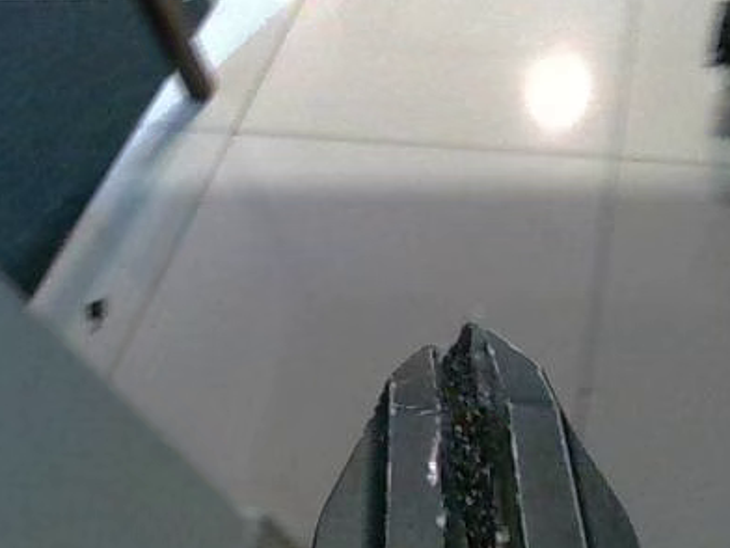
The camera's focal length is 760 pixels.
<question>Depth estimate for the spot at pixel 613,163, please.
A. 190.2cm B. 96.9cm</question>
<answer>B. 96.9cm</answer>
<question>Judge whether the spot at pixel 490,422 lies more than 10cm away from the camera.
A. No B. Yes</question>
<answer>A. No</answer>
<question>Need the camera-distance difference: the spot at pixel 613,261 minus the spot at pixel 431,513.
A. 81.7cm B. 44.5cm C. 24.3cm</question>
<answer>A. 81.7cm</answer>
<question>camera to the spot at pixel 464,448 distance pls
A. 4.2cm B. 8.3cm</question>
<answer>B. 8.3cm</answer>
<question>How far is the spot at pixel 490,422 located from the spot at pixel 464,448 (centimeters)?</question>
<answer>0.5cm</answer>
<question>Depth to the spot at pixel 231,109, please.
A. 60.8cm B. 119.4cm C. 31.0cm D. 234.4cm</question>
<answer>B. 119.4cm</answer>
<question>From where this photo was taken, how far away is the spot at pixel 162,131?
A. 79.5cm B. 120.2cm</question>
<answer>B. 120.2cm</answer>
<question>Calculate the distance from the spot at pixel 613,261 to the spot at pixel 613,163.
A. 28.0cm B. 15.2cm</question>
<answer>B. 15.2cm</answer>
